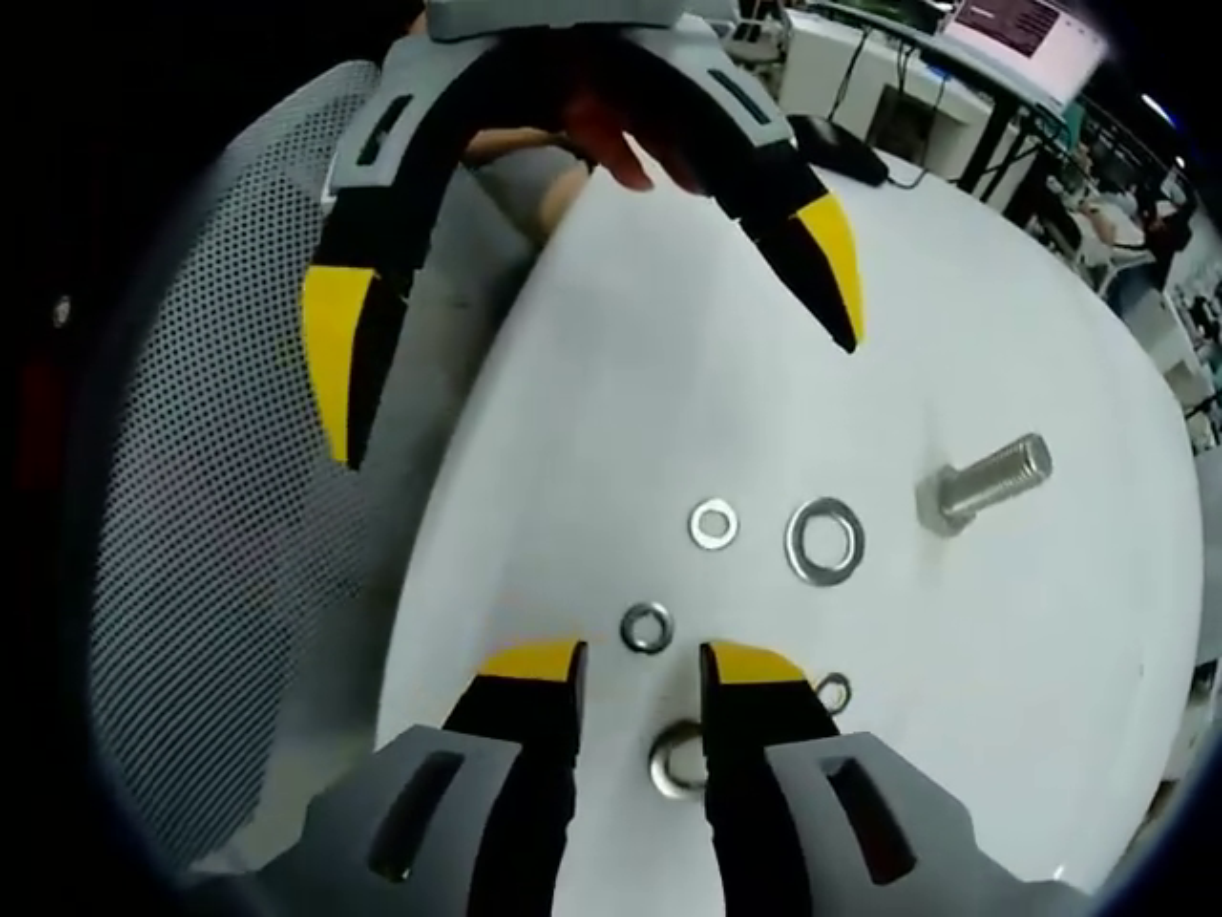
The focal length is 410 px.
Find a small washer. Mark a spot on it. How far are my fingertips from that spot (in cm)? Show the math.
Where the fingertips would meet: pixel (638, 652), depth ~ 12.5 cm
Small washer: pixel (715, 507), depth ~ 15.0 cm
Forward = object depth - fingertip depth = 15.0 - 12.5 = 2.5 cm
Right of the fingertips ~ 2.9 cm
Down from the fingertips ~ -4.6 cm
Straight-line distance = sqrt(forward**2 + right**2 + down**2) = sqrt(2.5**2 + 2.9**2 + (-4.6)**2) = 6.0 cm
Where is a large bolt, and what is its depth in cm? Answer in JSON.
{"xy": [957, 495], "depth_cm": 12.4}
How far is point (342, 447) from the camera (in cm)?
7.4
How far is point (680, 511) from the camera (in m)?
0.151
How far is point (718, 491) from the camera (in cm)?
15.3
